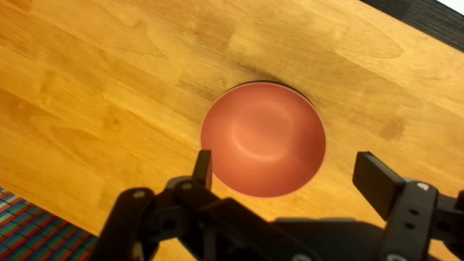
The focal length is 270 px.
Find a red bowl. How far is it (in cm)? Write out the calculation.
Pixel: (262, 134)
Opposite edges: (238, 85), (289, 193)
Size in pixels = √((289 − 238)² + (193 − 85)²) = 119 px
Physical size ≈ 17.7 cm
Distance from the camera = focal length × physical size / size in pixels = 270 × 17.7 / 119 = 40.2 cm
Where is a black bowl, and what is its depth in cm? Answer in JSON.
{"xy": [282, 84], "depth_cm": 41.4}
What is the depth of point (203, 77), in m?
0.43
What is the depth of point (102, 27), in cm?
43.5
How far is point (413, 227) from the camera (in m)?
0.08
